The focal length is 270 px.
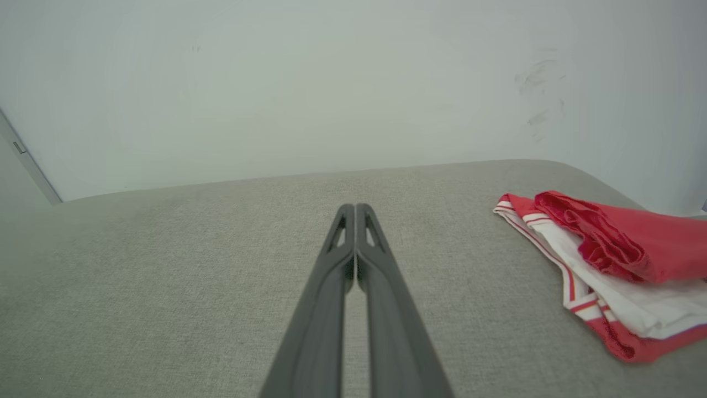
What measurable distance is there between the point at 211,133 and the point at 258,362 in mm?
645

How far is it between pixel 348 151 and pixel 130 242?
47.8cm

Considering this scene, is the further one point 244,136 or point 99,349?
point 244,136

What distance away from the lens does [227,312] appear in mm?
247

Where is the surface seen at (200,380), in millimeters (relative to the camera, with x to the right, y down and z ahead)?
(-116, 142, 202)

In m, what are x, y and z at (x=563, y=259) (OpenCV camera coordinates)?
(0.187, 0.057, 0.233)

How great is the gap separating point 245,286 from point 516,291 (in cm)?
25.5

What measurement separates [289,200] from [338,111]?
0.318m

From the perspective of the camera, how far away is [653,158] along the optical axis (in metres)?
0.638

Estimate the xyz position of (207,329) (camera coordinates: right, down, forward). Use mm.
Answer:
(-126, 118, 234)

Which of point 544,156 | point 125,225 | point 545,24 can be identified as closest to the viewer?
point 125,225

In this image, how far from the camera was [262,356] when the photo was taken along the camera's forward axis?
21.1 centimetres

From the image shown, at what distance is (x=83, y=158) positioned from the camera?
2.543ft

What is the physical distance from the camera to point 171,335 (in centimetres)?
23.2

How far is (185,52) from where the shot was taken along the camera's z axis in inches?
24.15

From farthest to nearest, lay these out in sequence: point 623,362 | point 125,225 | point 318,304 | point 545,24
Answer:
1. point 545,24
2. point 125,225
3. point 623,362
4. point 318,304

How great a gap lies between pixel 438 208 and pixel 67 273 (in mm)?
475

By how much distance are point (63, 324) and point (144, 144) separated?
620 millimetres

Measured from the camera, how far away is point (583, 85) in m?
0.578

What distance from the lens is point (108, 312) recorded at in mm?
261

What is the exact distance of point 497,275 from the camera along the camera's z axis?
0.254 m

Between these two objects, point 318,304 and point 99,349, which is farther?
point 99,349

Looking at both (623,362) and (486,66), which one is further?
(486,66)
